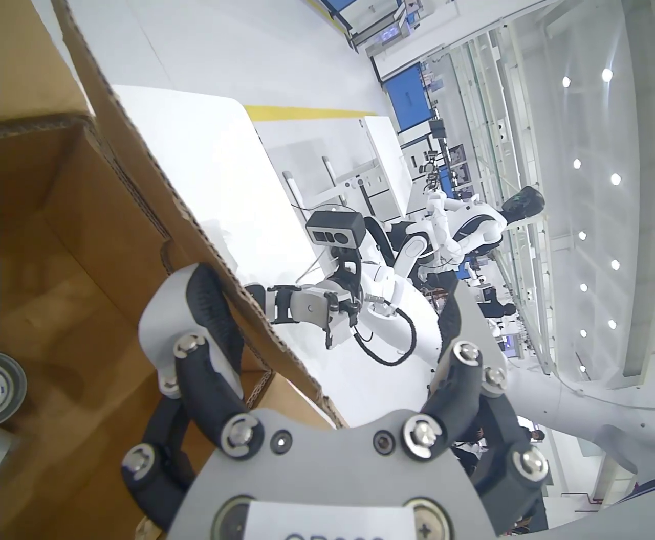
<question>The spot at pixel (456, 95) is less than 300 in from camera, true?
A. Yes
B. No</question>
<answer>A</answer>
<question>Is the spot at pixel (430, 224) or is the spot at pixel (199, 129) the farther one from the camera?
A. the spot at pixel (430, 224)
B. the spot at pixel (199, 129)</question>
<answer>A</answer>
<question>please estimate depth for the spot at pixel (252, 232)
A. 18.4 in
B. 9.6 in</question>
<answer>A</answer>
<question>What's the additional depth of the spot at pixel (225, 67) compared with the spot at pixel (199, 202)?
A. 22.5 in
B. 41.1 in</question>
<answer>B</answer>
